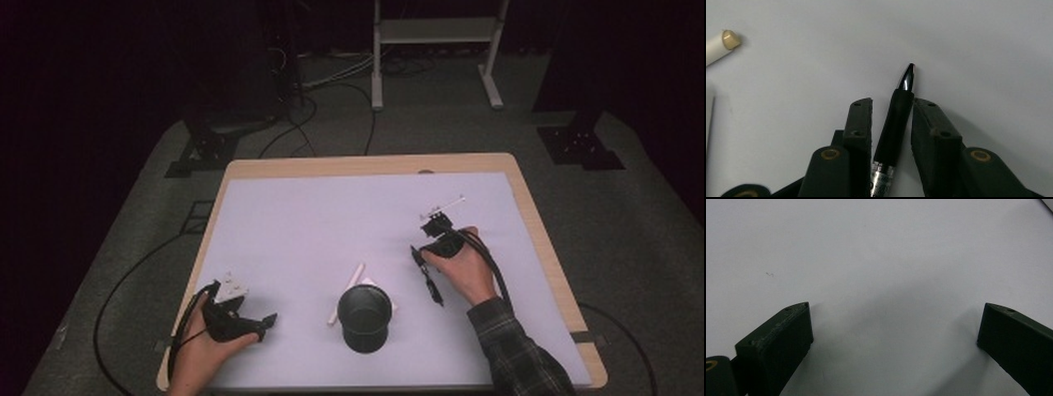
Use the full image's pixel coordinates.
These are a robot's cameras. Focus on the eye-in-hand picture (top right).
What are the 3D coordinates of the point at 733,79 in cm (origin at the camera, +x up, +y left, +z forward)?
(1.2, 9.4, 14.5)

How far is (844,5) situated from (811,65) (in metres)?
0.045

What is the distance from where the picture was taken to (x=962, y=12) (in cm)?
13.9

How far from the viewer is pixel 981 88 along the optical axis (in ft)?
0.416

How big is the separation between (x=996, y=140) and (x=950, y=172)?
0.060m

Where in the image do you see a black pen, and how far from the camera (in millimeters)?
(894, 126), 117 millimeters

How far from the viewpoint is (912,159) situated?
0.122m

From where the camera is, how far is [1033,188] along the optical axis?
113mm

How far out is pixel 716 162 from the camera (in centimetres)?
13.3

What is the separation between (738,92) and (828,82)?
59 mm

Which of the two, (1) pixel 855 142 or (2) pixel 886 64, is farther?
(2) pixel 886 64

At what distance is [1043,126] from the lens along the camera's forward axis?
119 mm

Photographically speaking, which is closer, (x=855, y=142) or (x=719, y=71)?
(x=855, y=142)

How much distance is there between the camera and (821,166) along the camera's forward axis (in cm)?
6.4

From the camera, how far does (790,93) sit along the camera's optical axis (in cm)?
13.8

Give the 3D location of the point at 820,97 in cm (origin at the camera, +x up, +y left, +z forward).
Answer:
(0.1, 3.5, 13.5)

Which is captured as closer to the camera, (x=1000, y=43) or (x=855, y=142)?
(x=855, y=142)
